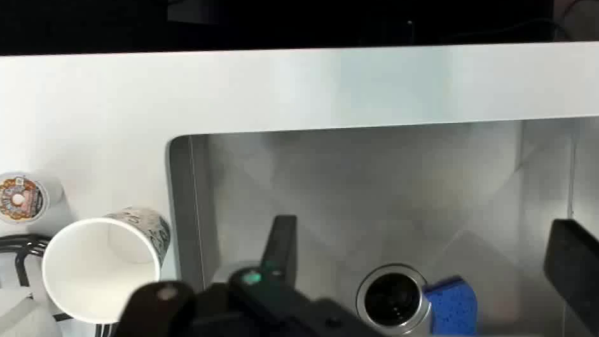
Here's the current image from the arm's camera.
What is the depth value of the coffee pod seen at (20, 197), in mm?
About 431 millimeters.
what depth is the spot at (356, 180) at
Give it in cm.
About 67.2 centimeters.
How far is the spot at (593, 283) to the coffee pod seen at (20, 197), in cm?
About 44.9 centimeters.
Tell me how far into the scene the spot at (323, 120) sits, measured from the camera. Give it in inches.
About 19.0 inches.
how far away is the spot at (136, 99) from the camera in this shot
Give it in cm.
About 47.1 centimeters.
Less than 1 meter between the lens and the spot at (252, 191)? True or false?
True.
